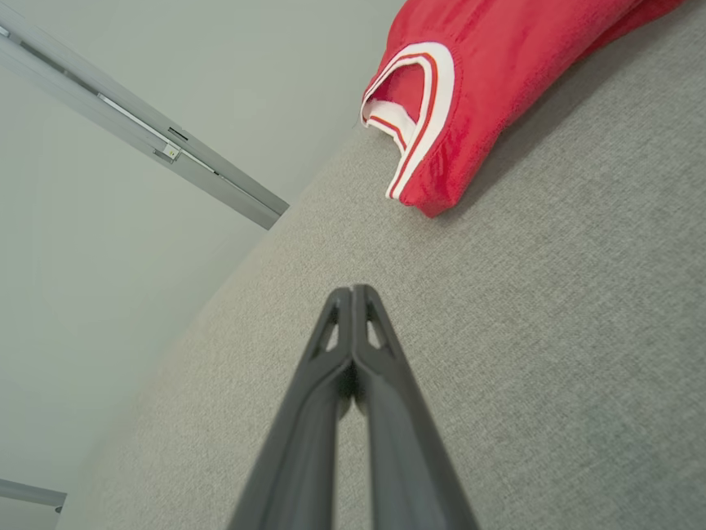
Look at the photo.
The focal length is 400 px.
1. What's the distance from my viewpoint to point column 592, row 301? No need to be exact.
About 165 mm
2. Estimate the distance from the camera to point column 517, row 411. No need to be exact.
About 168 mm
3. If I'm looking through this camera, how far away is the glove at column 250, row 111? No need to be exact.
Not in this picture
